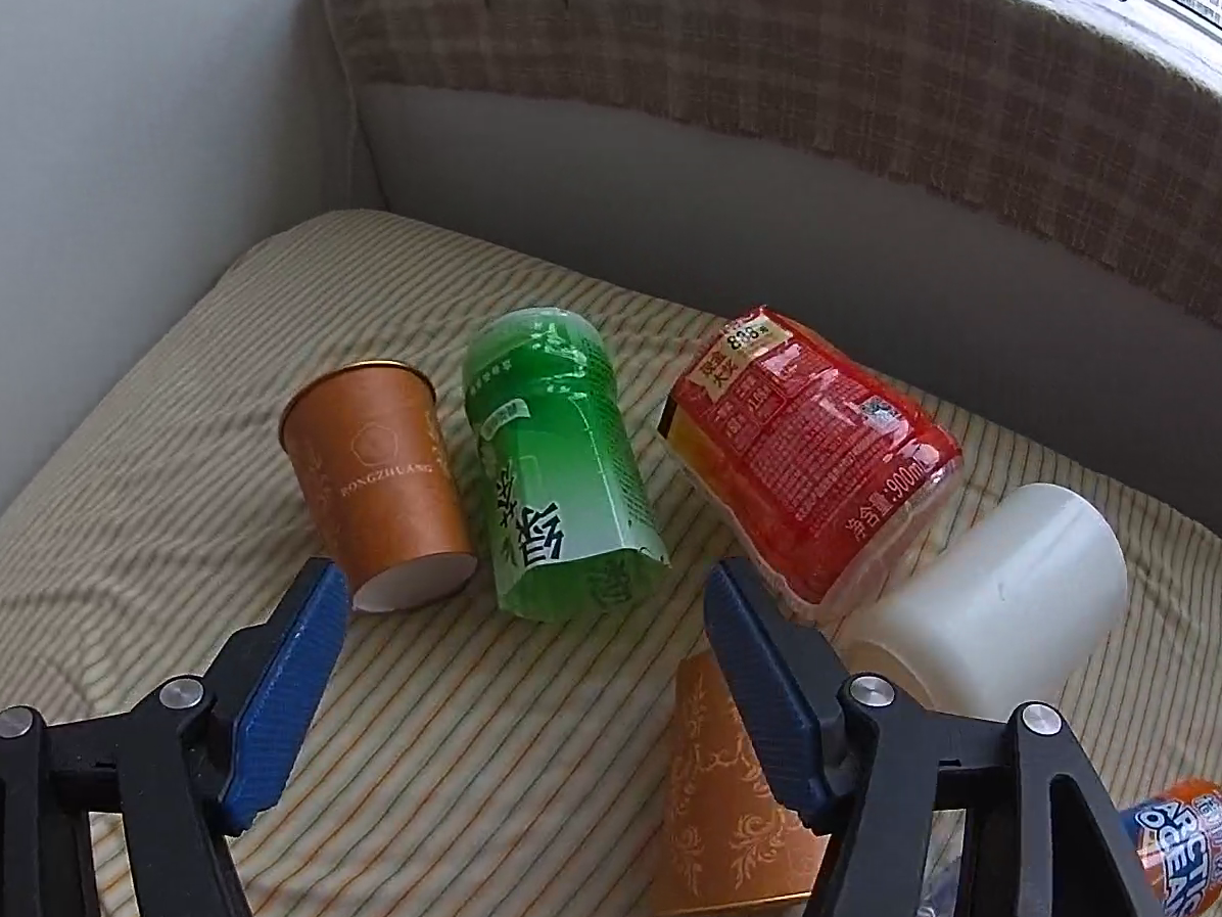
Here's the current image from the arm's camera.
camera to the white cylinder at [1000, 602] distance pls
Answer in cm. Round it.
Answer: Around 14 centimetres
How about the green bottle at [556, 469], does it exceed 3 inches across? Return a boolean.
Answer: False
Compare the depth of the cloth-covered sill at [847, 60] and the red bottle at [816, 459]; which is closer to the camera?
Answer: The red bottle
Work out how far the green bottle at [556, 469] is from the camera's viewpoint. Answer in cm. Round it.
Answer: Around 21 centimetres
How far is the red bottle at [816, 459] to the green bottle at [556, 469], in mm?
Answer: Around 86 millimetres
